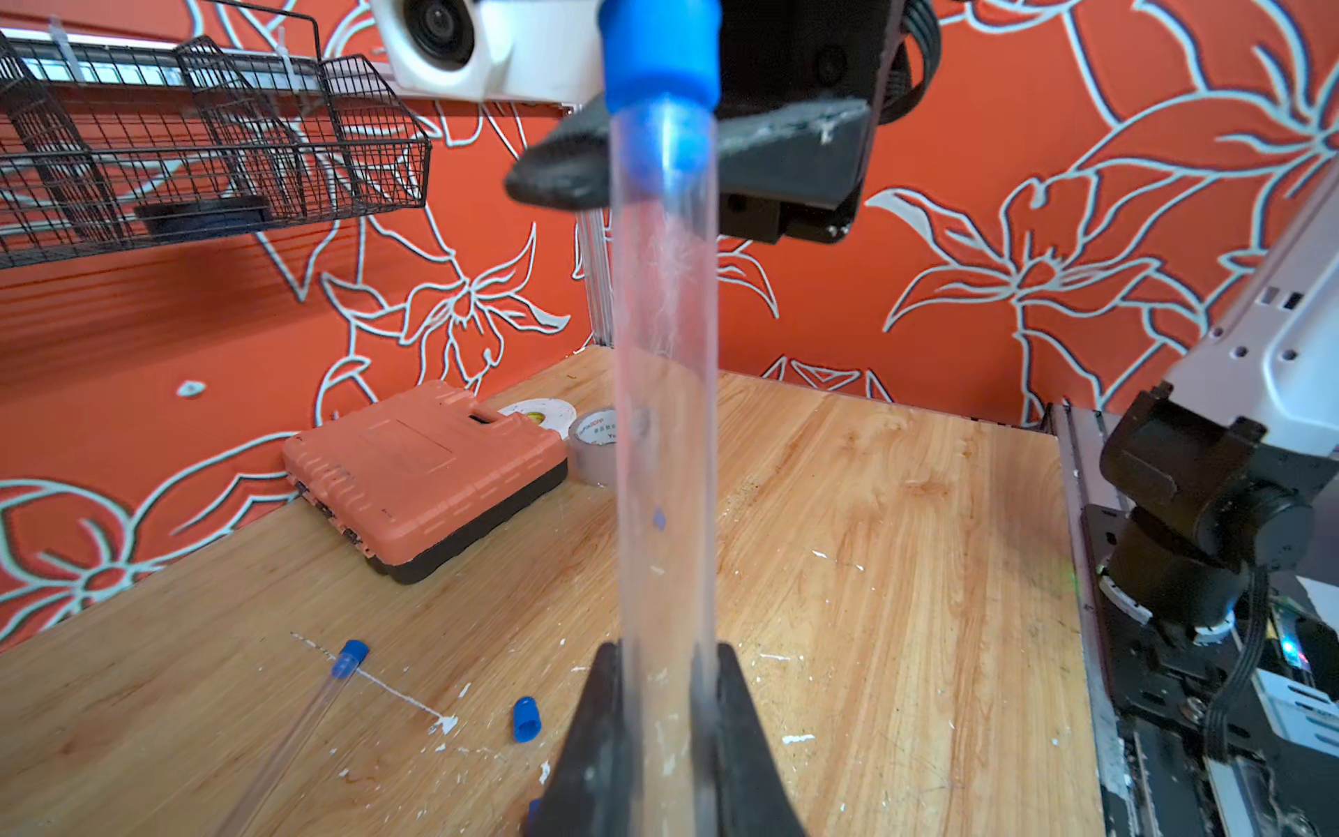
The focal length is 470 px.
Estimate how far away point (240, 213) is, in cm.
36.9
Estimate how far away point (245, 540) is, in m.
0.47
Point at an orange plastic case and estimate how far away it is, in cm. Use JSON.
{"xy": [425, 466], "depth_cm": 45.9}
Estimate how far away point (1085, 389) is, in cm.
58.4
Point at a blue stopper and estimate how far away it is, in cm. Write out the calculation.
Position in the image: (657, 36)
Endpoints: (603, 56), (718, 56)
Size in pixels = 718 - 603 = 115 px
Physical size ~ 1.7 cm
Depth = focal length * physical size / size in pixels = 470 * 1.7 / 115 = 6.9 cm
